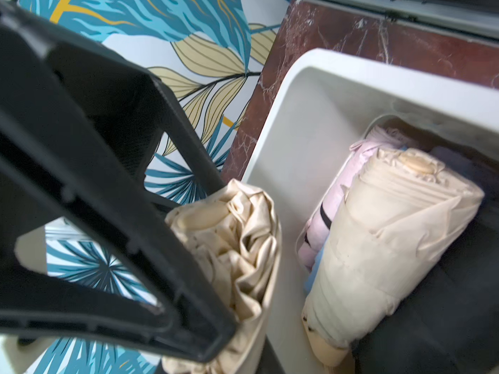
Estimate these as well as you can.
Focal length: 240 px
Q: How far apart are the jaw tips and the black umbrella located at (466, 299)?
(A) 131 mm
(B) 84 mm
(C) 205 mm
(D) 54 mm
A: A
